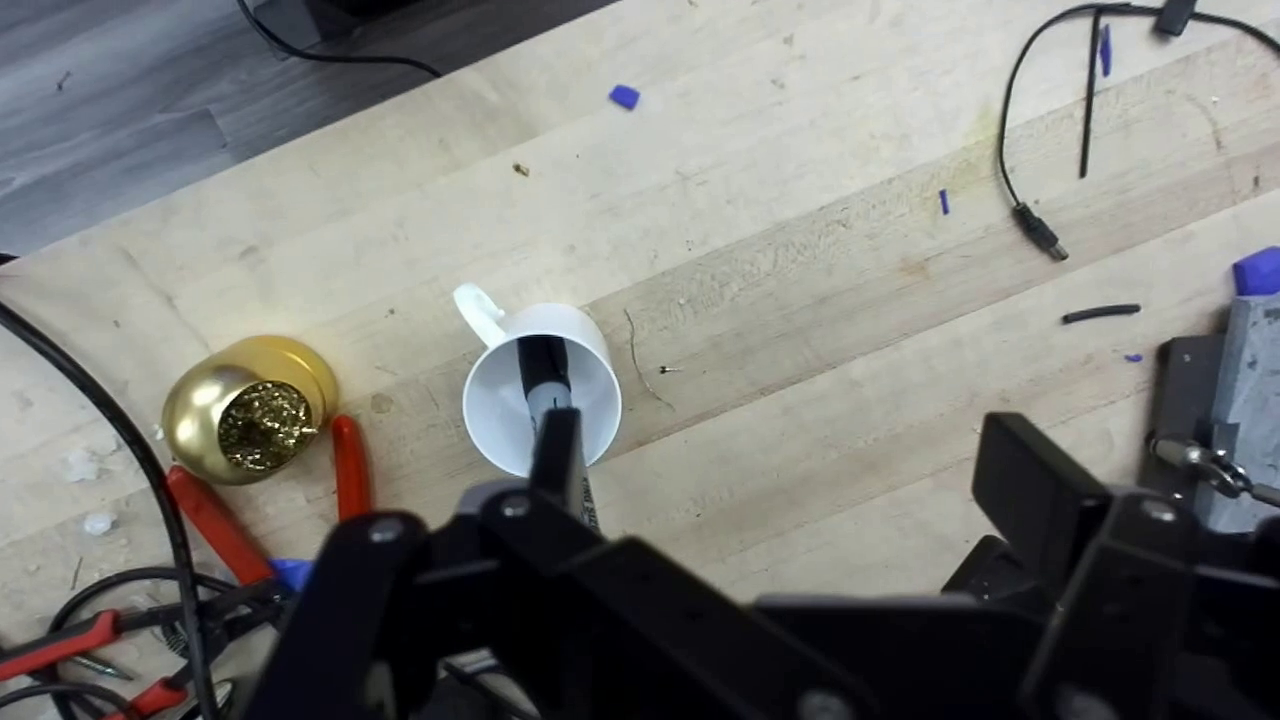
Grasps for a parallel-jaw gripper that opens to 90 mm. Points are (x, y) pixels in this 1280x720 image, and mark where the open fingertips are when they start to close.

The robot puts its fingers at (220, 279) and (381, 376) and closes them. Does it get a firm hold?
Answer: No

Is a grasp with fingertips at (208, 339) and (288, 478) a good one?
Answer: Yes

